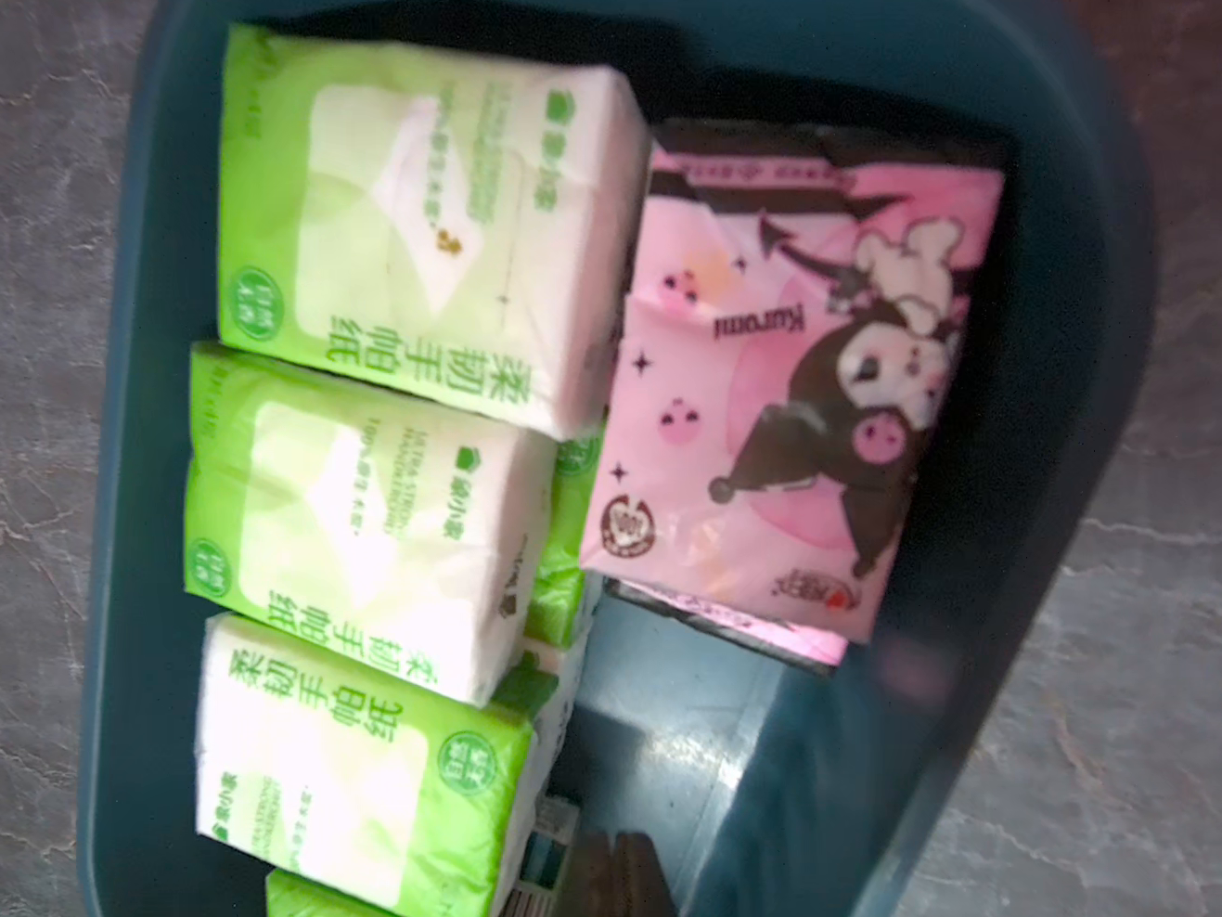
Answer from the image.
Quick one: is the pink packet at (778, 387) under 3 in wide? Yep.
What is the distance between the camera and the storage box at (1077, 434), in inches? 3.3 in.
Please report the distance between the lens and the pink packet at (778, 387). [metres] 0.097 m.
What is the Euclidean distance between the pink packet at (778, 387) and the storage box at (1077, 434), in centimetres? 4.0 cm.
